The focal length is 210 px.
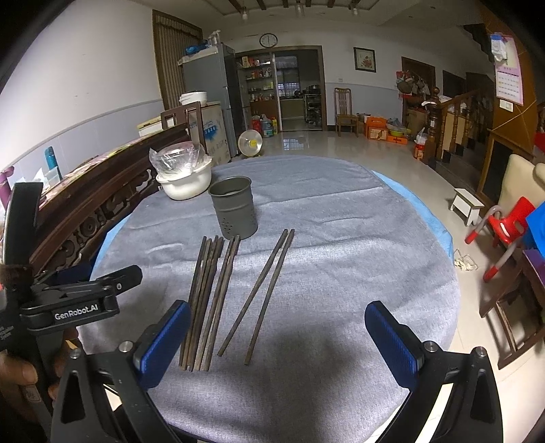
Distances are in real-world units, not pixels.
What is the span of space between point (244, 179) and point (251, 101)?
449.4 cm

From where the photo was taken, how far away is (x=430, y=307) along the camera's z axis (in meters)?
0.233

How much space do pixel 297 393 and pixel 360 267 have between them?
206 millimetres

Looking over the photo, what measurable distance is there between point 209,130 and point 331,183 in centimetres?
193.7

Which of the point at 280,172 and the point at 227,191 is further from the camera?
the point at 280,172

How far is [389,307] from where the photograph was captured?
0.808ft

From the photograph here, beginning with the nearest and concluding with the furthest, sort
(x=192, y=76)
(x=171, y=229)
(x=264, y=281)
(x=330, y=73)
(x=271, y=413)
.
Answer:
(x=271, y=413)
(x=264, y=281)
(x=171, y=229)
(x=192, y=76)
(x=330, y=73)

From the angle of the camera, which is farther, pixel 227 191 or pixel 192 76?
pixel 192 76

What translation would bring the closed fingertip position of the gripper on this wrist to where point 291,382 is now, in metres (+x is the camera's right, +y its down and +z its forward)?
(0.017, 0.124, 0.065)

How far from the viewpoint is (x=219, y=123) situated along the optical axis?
2.210m

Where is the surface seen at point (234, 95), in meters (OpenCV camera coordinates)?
(-0.606, -2.115, 2.492)

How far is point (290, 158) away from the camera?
0.735 m

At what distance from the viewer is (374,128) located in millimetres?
3255

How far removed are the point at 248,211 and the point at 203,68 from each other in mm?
2963

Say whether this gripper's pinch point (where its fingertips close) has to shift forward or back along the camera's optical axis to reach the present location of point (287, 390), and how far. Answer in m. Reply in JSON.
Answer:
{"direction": "forward", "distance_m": 0.058}

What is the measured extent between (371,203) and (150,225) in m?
0.550

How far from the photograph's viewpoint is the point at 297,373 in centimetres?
20.2

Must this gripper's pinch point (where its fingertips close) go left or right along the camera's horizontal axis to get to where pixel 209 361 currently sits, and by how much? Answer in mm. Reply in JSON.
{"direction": "left", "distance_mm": 84}

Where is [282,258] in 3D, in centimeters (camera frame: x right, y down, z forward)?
(1.2, 3.0, 33.4)

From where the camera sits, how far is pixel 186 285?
0.312m

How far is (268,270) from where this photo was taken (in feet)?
1.055

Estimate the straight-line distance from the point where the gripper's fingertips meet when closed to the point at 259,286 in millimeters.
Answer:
177

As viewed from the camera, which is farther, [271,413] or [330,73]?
[330,73]

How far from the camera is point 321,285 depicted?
0.960ft

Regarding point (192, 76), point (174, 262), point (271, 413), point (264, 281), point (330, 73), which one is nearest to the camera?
point (271, 413)

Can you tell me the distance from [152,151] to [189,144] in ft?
0.436

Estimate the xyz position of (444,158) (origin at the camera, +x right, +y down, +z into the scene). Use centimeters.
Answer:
(242.3, -117.5, 209.5)
